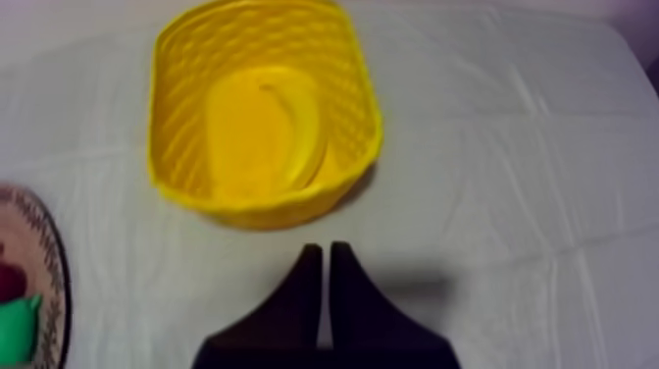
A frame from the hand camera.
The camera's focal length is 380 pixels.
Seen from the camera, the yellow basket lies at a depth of thirty-five centimetres.
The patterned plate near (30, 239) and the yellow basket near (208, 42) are twenty-nine centimetres apart.
